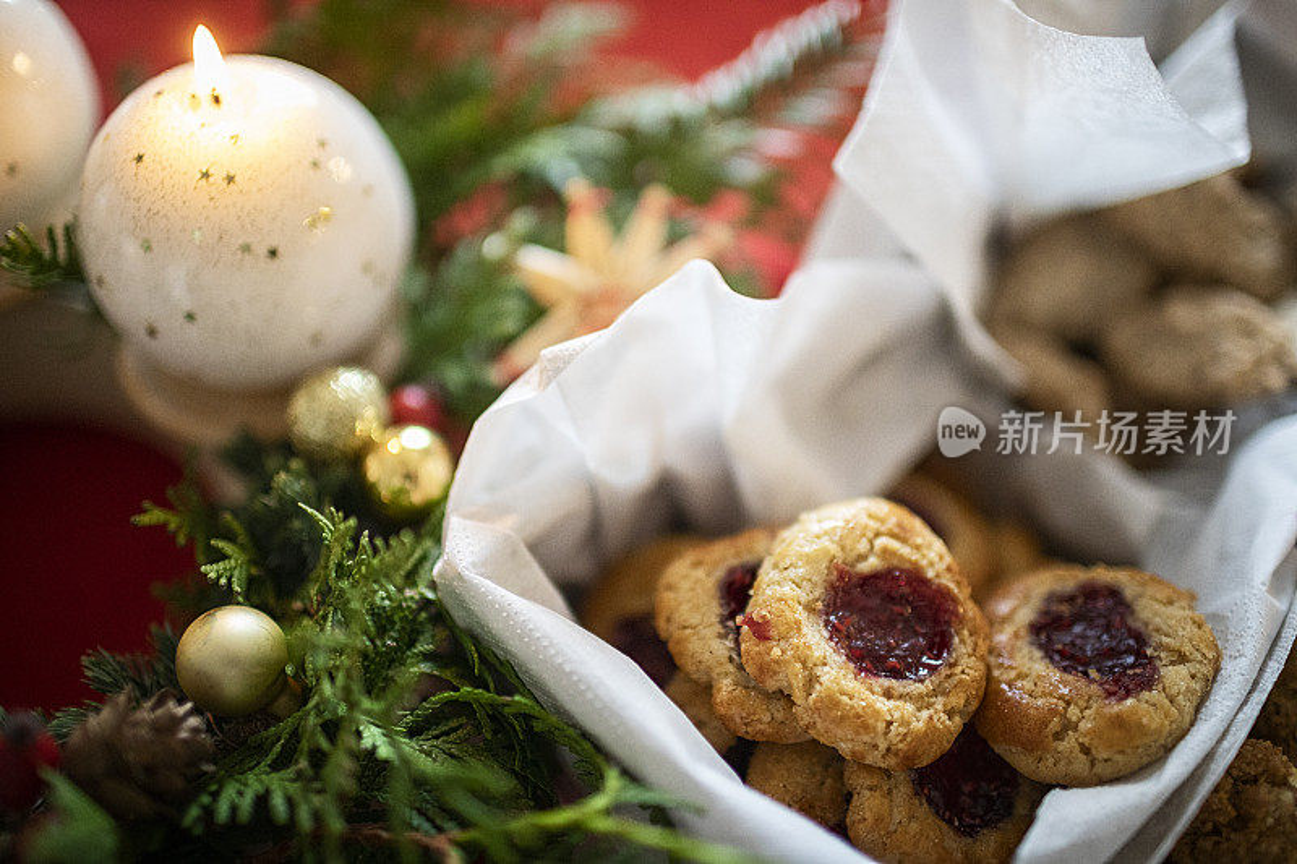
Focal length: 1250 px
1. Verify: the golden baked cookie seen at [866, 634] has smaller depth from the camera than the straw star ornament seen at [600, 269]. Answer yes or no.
yes
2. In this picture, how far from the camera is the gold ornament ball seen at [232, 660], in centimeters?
Roughly 25.4 centimeters from the viewpoint.
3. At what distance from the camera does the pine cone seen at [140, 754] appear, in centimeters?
Approximately 23.4 centimeters.
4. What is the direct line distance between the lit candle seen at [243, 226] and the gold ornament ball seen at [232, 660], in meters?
Around 0.097 meters.
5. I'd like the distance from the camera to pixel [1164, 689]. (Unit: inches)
10.1 inches or so.
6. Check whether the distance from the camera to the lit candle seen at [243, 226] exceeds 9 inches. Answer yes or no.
yes
